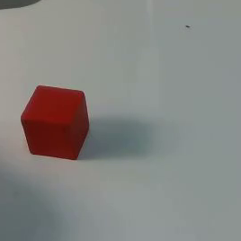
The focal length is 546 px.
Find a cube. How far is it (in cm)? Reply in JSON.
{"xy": [56, 121], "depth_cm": 49.9}
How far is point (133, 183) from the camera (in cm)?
51.2
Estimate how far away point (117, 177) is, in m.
0.52
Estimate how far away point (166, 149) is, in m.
0.54
